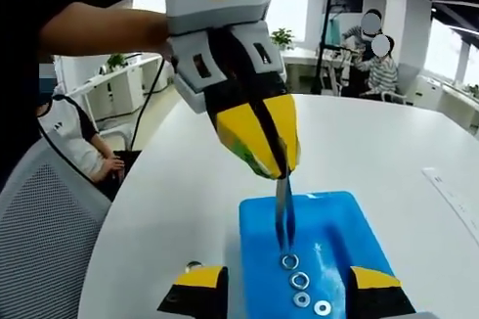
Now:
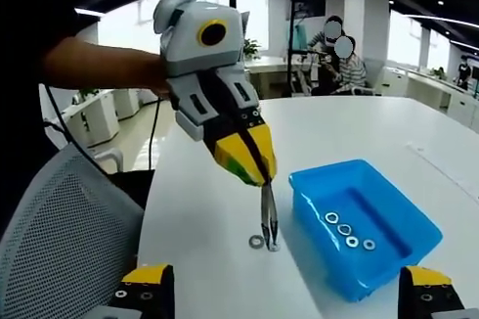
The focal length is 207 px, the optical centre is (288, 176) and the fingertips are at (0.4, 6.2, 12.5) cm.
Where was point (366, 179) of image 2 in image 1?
[347, 218]
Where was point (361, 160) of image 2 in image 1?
[348, 193]
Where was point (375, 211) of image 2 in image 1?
[349, 262]
